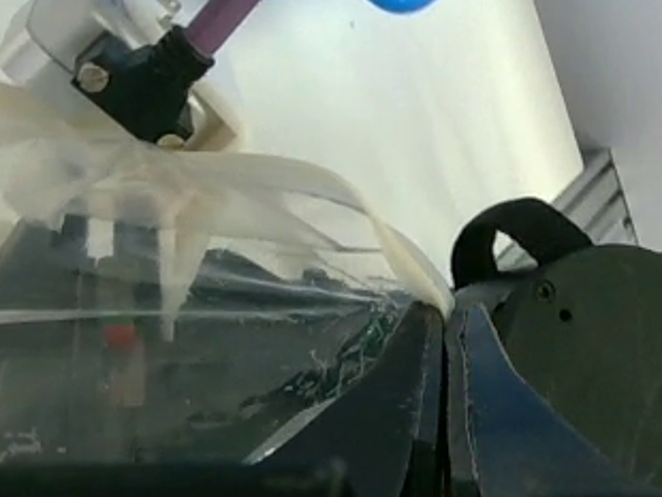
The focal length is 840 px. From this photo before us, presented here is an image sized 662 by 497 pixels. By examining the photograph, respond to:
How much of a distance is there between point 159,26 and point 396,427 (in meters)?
0.107

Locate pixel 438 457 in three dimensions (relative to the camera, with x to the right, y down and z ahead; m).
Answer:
(0.011, 0.021, 0.086)

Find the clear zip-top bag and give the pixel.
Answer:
(174, 237)

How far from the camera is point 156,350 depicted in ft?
0.546

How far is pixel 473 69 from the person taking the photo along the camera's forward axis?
0.613 m

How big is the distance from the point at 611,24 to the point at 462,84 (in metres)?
0.197

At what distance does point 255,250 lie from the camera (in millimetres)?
165

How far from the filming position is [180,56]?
0.162m

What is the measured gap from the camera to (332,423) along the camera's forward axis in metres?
0.092

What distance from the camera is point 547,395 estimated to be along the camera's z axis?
6.18 inches

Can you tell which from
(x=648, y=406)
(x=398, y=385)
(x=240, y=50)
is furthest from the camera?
(x=240, y=50)

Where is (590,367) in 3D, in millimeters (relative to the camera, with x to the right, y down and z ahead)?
(51, 23, 159)

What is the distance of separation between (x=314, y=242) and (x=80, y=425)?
55mm

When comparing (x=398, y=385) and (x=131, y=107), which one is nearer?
(x=398, y=385)

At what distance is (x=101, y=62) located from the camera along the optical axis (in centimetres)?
16.3

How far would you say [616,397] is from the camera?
0.523 feet
